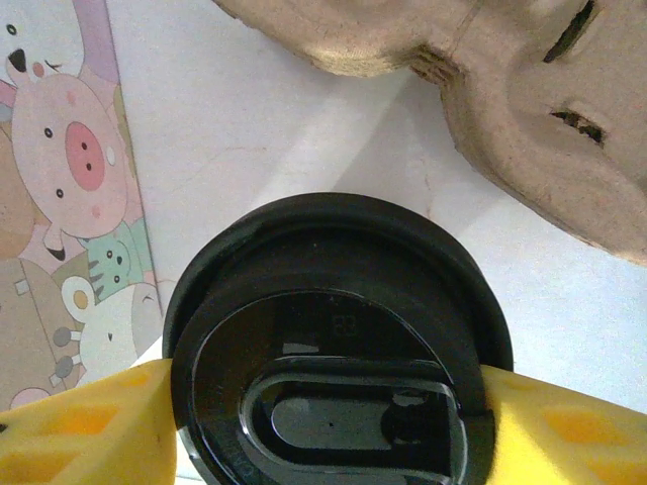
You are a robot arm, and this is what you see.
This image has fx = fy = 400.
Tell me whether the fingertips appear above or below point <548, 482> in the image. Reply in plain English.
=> The fingertips appear above point <548, 482> in the image.
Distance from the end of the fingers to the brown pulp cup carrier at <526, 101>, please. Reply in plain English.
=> The brown pulp cup carrier at <526, 101> is located 115 millimetres from the end effector's fingertips.
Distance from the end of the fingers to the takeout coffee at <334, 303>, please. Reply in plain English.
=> The takeout coffee at <334, 303> is located 28 millimetres from the end effector's fingertips.
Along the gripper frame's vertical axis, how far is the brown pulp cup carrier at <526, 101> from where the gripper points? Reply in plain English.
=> The TCP, moving up or down in the end effector's frame to center on the brown pulp cup carrier at <526, 101>, needs to go 55 millimetres up.
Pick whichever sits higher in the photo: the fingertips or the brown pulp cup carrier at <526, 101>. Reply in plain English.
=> The brown pulp cup carrier at <526, 101> is higher in the photo.
